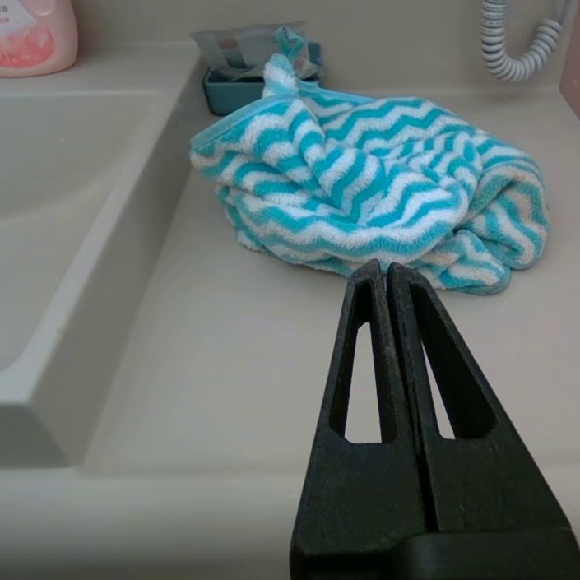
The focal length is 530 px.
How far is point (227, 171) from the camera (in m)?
0.328
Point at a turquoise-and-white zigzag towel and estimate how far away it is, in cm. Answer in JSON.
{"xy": [362, 178], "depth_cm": 30.8}
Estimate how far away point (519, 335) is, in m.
0.328
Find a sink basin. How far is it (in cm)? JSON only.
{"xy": [0, 182], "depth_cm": 47.5}
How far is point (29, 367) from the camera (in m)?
0.260
